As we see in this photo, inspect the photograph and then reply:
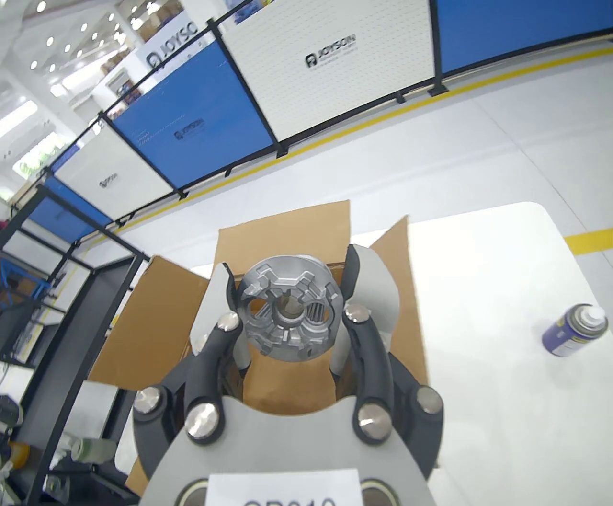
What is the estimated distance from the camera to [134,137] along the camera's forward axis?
7.756 ft

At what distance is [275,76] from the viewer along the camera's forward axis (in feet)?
6.268

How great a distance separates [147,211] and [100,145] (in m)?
1.003

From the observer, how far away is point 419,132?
5.619 feet

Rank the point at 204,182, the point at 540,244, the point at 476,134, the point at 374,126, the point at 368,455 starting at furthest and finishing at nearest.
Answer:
1. the point at 204,182
2. the point at 374,126
3. the point at 476,134
4. the point at 540,244
5. the point at 368,455

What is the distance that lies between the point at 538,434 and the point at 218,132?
2787 millimetres

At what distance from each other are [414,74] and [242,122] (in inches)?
63.76

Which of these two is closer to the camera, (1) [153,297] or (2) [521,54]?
(1) [153,297]

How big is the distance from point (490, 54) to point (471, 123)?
30.17 inches

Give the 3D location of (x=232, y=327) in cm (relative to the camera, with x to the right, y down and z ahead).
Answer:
(-2.4, 2.7, 8.4)

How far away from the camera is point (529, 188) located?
1122 millimetres

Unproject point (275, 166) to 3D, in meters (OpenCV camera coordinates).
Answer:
(-0.254, -0.909, 2.371)

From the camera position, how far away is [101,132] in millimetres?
2283

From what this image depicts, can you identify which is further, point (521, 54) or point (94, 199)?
point (94, 199)

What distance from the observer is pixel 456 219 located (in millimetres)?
486

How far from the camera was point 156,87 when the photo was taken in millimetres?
1981

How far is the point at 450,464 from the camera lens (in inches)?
11.79

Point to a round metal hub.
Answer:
(289,307)
